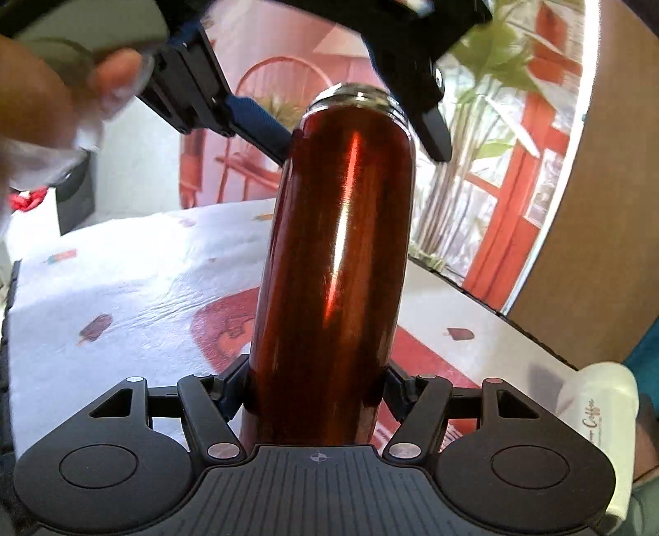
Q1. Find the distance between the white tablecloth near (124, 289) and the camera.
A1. 27.8 cm

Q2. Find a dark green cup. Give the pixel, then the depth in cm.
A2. I can't answer that: there isn't a dark green cup in the photo.

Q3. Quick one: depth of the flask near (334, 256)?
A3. 9.3 cm

